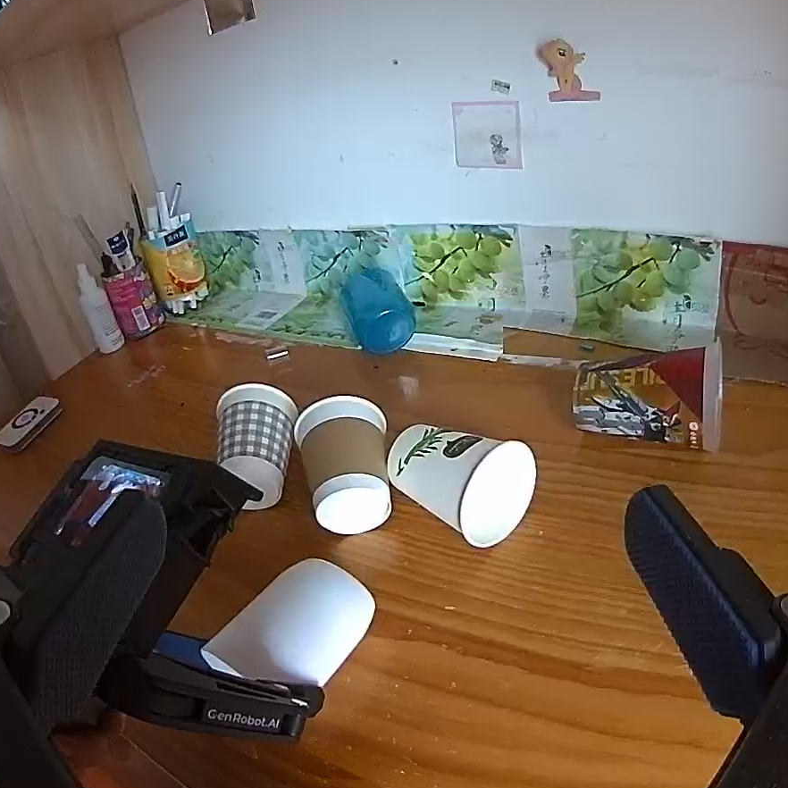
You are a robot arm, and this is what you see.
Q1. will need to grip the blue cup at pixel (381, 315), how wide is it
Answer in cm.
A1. 6.5 centimetres

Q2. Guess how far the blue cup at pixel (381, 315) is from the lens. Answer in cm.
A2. 55.7 centimetres

